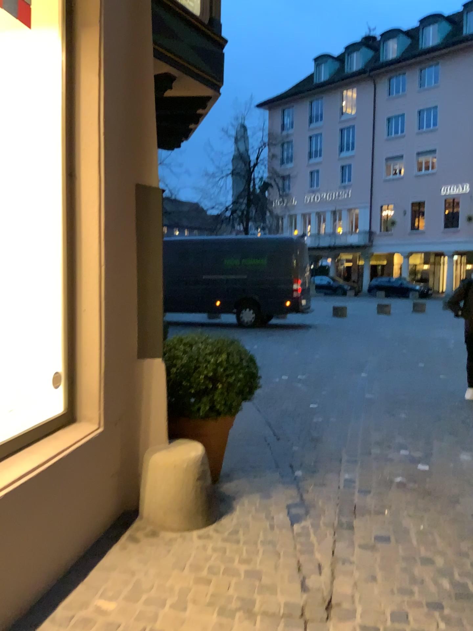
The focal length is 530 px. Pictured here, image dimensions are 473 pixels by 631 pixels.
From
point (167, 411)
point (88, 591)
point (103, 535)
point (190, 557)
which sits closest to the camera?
point (88, 591)

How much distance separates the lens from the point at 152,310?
3092 mm

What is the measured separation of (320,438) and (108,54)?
11.1ft

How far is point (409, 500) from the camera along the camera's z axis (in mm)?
3318

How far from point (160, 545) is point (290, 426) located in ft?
7.87

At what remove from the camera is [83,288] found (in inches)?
104

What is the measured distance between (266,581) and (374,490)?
133 cm

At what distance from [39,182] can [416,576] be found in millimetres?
2604

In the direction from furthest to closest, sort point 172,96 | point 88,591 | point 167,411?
point 172,96, point 167,411, point 88,591

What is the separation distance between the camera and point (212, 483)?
311 centimetres

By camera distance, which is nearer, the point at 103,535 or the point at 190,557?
the point at 190,557

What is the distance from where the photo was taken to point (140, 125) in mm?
2879

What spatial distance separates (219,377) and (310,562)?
123 cm

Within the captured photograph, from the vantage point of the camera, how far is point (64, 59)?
253 centimetres

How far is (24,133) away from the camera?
2.60 m

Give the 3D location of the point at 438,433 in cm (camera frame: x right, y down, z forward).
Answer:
(179, 111, 465)

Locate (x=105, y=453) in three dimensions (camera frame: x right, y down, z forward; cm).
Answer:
(-68, 76, 277)

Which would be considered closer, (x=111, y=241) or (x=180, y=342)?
(x=111, y=241)

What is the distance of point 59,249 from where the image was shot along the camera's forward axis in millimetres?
2594

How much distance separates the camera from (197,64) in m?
4.39

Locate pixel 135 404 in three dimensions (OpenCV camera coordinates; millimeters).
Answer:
(-570, 545, 2996)

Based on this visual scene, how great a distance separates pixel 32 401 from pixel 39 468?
22.3 inches

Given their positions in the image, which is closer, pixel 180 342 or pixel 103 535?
pixel 103 535
